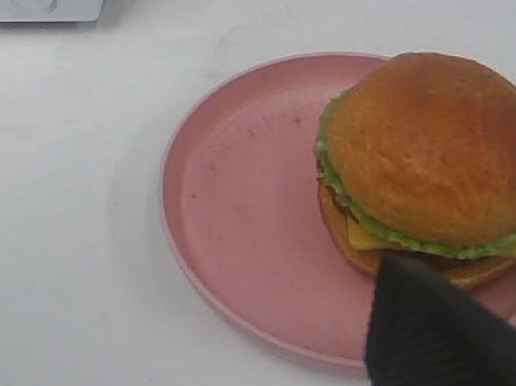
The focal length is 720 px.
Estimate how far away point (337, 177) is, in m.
0.360
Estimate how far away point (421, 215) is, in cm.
32.3
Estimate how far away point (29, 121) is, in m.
0.497
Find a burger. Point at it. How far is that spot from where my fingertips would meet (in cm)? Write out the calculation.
Where the fingertips would meet: at (166, 311), depth ≈ 12.0 cm
Burger: at (436, 160), depth ≈ 32.0 cm
Forward = object depth - fingertip depth = 32.0 - 12.0 = 20.0 cm
Right of the fingertips ≈ 12.0 cm
Down from the fingertips ≈ -1.5 cm
Total distance = √(forward² + right² + down²) = √(20.0² + 12.0² + (-1.5)²) = 23.4 cm
